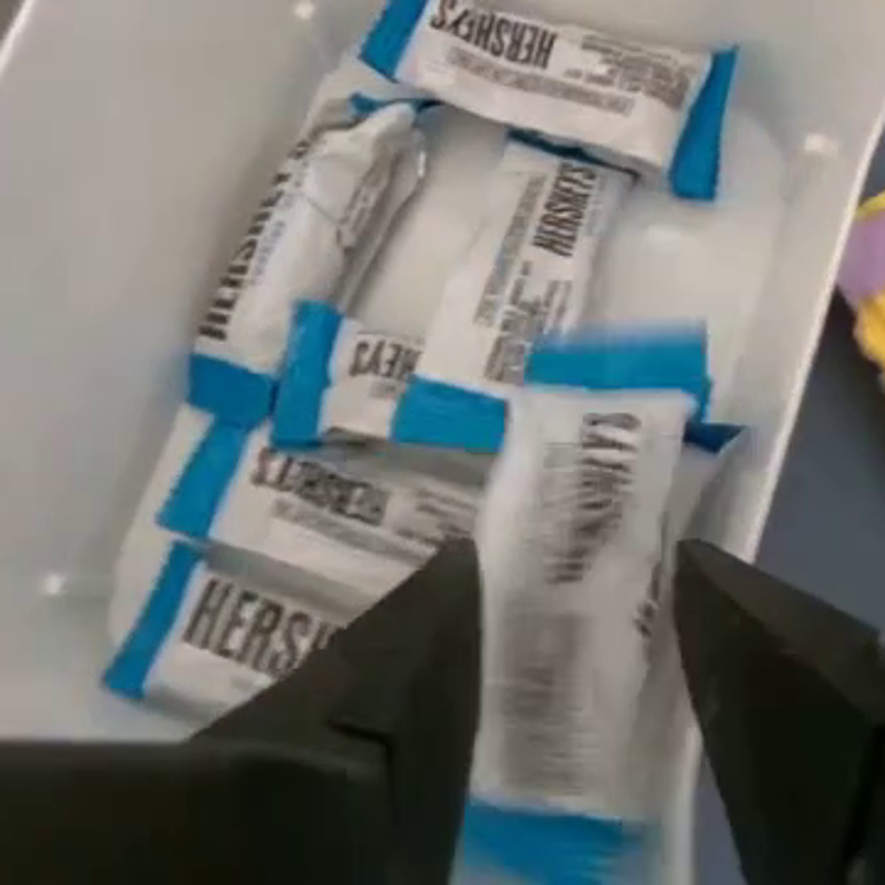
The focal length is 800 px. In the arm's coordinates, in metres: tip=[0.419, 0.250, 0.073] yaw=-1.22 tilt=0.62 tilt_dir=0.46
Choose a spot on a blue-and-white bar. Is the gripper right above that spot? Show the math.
Blue-and-white bar: pixel (564, 689)
Spot straight below the gripper: (583, 603)
Gap right in the picture ≈ -0.004 m
Gap up in the picture ≈ -0.013 m
Picture right, in the arm's axes = (cos(yaw), sin(yaw)) = (cos(-1.22), sin(-1.22)) = (0.344, -0.939)
Picture up, in the arm's axes = (-sin(yaw), cos(yaw)) = (0.939, 0.344)
Move = gap right × picture right + gap up × picture up = -0.004 × (0.344, -0.939) + (-0.013) × (0.939, 0.344) = (-0.014, -0.001) m
New position = tip + move = (0.419, 0.250) + (-0.014, -0.001) = (0.405, 0.249) m
Distance to move = √((-0.014)² + (-0.001)²) = 0.014 m
Lined up (within 0.02 m)? 0.014 < 0.02, so yes
